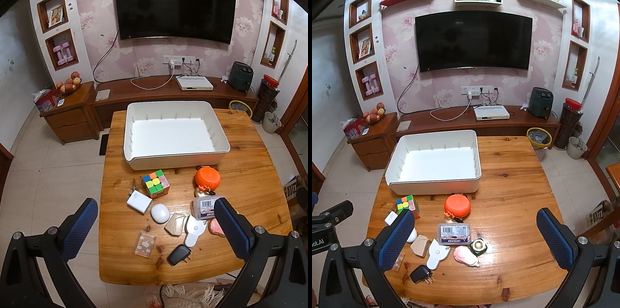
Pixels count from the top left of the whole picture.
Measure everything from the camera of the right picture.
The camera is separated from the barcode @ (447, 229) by 0.34 m.
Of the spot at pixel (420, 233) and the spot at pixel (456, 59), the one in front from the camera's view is the spot at pixel (420, 233).
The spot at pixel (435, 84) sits 1.37 m from the camera.
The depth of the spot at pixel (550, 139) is 1.22 m.
